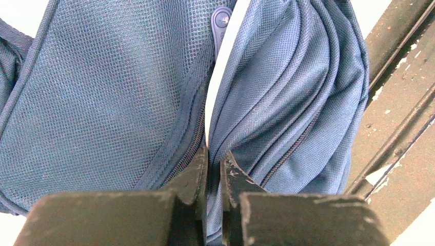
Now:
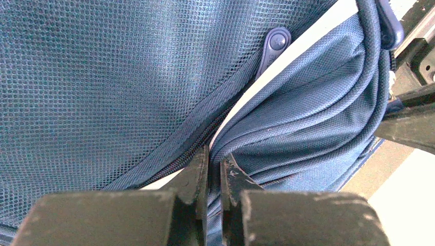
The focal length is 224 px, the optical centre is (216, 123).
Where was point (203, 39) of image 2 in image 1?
out of view
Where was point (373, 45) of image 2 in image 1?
out of view
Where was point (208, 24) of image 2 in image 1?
out of view
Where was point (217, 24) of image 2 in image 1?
out of view
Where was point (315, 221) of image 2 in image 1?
on the gripper
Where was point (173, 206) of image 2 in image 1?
on the gripper
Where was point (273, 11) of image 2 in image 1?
out of view
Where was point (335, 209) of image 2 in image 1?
on the gripper
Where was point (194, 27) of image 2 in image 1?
out of view
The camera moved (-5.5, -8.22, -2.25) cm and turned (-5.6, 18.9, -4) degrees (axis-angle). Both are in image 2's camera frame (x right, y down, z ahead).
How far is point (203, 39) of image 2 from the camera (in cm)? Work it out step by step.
In image 1: out of view, so can't triangulate
Depth ≈ 13.4 cm
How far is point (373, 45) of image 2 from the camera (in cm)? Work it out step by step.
In image 1: out of view, so can't triangulate
Depth ≈ 11.4 cm
